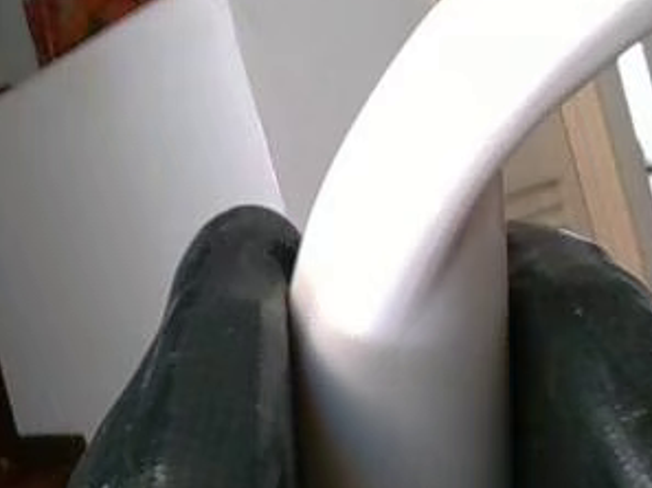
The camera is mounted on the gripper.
### How far off is the white curved dustpan handle located at (475, 150) from whoever took this picture?
The white curved dustpan handle located at (475, 150) sits about 0.065 m away.

### Can you tell how far the spot at pixel (328, 387) is from the camera?
The depth is 0.072 m.

### Compute the depth of the spot at pixel (582, 335) in camera coordinates.
About 0.069 m.

### quick q: the spot at pixel (606, 464) under 0.1 m from the cam? Yes or no?
Yes

### What's the camera depth reading for the spot at pixel (317, 295)?
The depth is 0.072 m.

